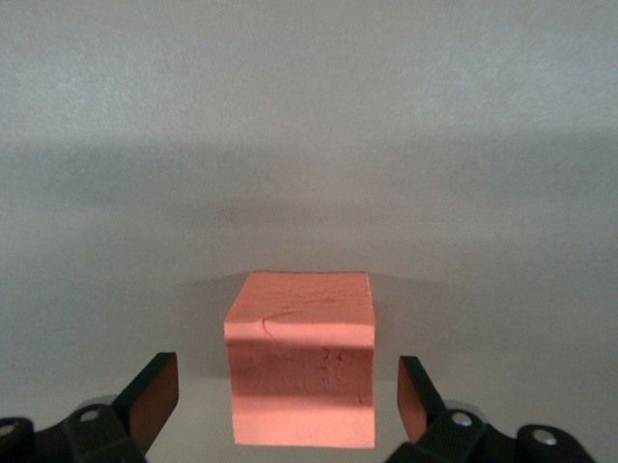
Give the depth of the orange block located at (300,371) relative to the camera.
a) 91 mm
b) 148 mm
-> b
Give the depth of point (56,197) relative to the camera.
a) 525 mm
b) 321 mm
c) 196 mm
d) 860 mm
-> c
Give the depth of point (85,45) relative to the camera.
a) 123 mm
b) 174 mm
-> b
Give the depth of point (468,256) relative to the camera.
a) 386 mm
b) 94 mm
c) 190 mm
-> c
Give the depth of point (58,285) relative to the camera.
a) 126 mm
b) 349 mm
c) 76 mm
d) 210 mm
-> d
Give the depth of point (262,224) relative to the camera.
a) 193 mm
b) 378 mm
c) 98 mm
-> a
